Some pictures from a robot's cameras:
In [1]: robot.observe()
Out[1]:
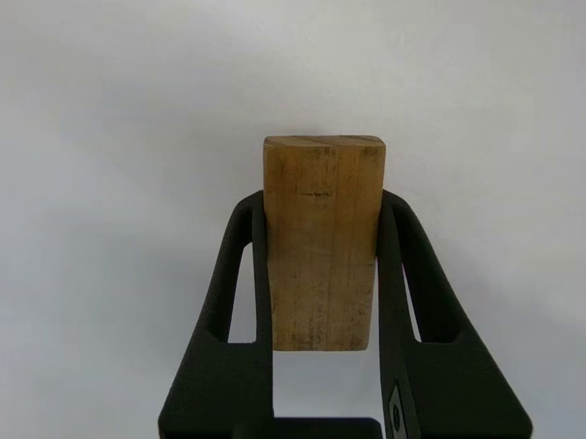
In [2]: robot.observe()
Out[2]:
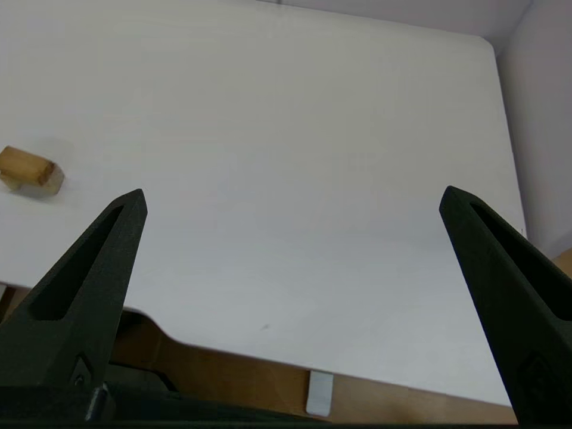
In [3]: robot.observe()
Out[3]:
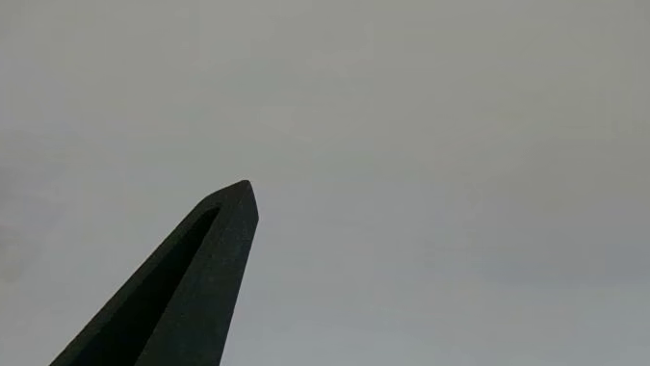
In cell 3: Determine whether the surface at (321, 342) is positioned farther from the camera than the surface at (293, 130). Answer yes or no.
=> no
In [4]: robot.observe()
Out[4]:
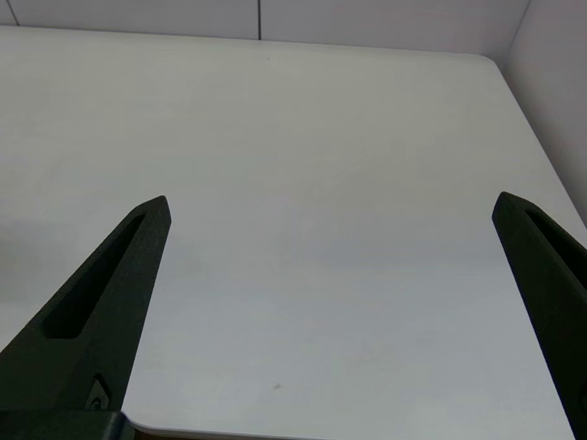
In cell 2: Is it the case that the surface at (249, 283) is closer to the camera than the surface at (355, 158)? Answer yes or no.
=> yes
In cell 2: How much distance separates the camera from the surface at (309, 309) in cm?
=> 40.1 cm
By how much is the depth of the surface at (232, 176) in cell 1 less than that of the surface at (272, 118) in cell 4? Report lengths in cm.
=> 34.2 cm
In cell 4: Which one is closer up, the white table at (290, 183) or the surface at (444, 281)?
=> the surface at (444, 281)
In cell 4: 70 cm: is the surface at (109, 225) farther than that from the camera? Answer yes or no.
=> no
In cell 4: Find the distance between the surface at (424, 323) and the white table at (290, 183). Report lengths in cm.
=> 18.9 cm
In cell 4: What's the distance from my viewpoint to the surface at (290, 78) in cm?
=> 58.9 cm
